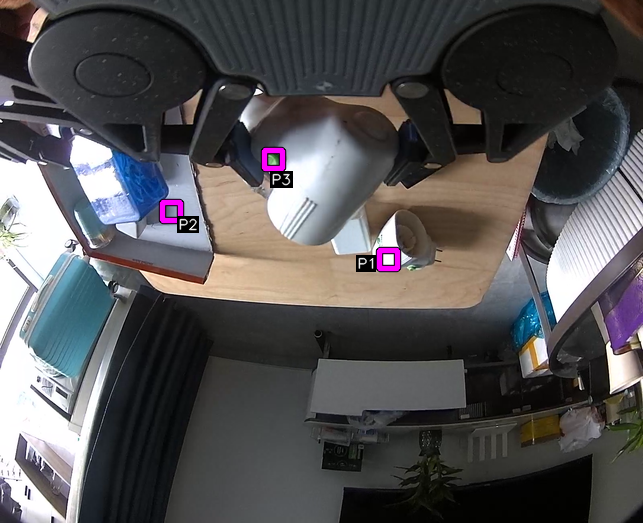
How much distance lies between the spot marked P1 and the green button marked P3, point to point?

206 mm.

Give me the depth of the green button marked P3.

109 mm.

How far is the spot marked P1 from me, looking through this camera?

292 mm.

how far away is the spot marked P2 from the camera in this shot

346 mm.

